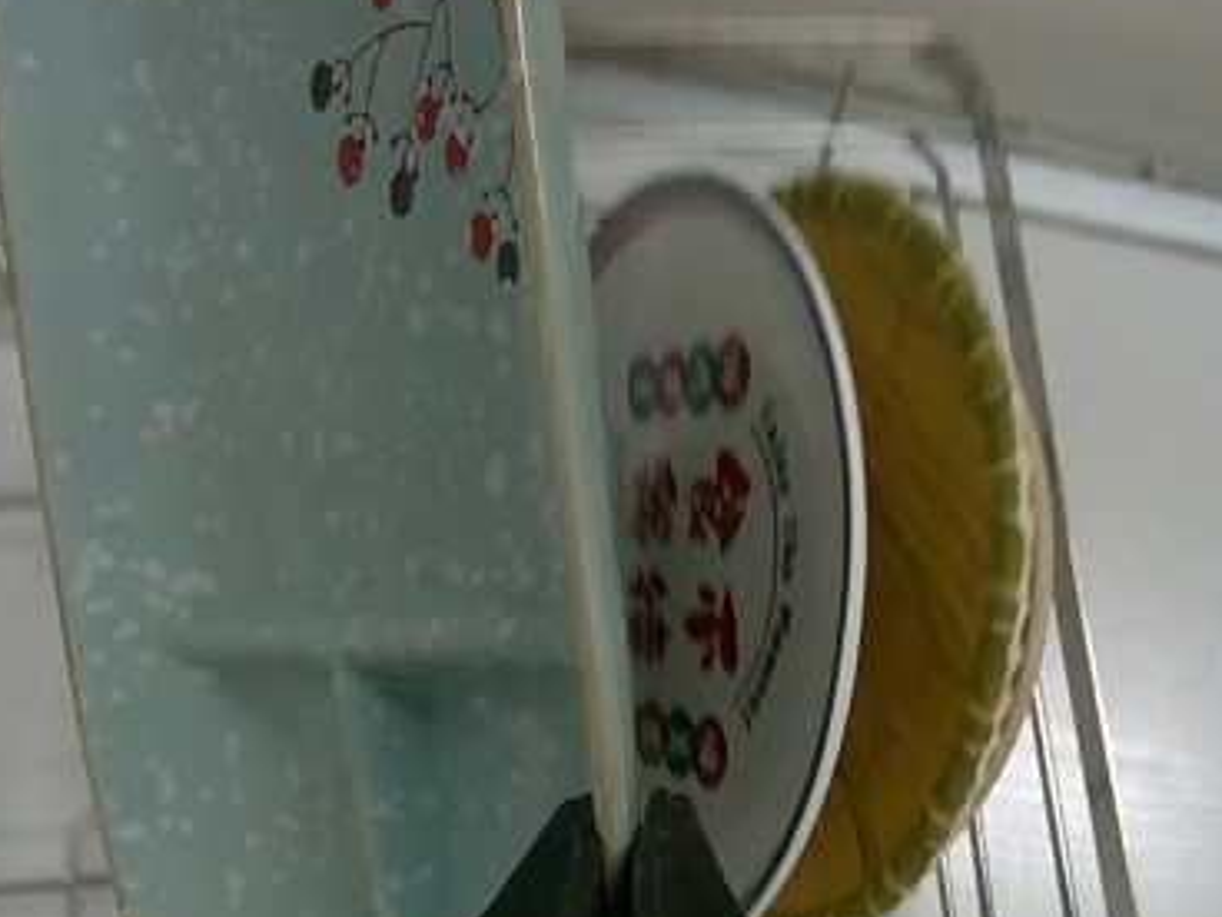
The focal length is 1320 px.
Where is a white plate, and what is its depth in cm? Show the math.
Position in the image: (732, 426)
Endpoints: (708, 178), (778, 892)
Apparent size = √((778 − 708)² + (892 − 178)²) = 717 px
Actual size ≈ 14.7 cm
Depth = focal length × actual size / apparent size = 1320 × 14.7 / 717 = 27.1 cm
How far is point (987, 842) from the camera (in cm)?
40.3
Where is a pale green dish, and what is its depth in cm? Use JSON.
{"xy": [297, 247], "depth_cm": 18.0}
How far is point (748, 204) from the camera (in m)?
0.259
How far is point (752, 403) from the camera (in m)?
0.279
